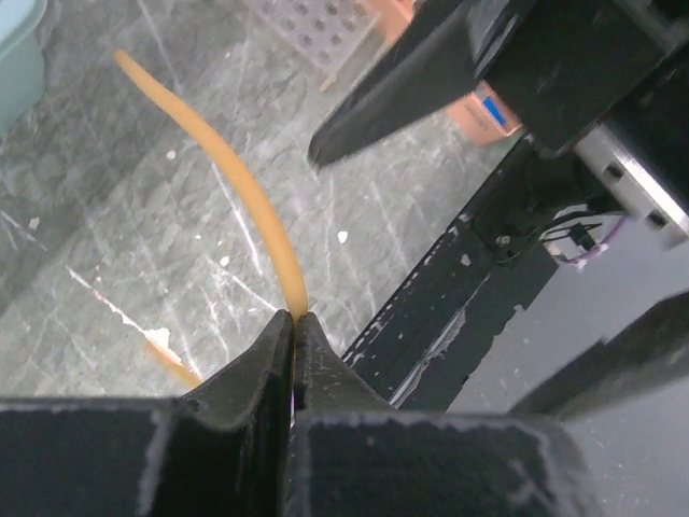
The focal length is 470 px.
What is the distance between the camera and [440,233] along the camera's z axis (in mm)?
457

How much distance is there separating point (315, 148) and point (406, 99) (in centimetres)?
2.9

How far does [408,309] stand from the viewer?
0.44 m

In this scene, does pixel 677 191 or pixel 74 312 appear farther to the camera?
pixel 74 312

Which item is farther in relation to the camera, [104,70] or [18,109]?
[104,70]

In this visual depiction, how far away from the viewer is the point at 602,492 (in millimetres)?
531

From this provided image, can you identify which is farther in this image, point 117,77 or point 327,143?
point 117,77

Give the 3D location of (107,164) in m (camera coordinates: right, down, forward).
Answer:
(-0.182, -0.072, 0.346)

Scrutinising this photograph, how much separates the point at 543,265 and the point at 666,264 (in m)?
0.19

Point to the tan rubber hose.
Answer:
[234, 176]

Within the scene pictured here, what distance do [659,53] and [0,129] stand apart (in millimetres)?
370

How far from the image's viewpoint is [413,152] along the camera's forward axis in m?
0.45

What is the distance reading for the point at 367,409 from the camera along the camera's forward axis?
73 millimetres

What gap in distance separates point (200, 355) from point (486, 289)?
0.28m

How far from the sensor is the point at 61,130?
334mm

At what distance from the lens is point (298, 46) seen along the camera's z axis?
0.37m

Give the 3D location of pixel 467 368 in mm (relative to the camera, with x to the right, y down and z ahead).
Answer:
(120, 108, 461)

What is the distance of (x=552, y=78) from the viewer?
0.15 metres
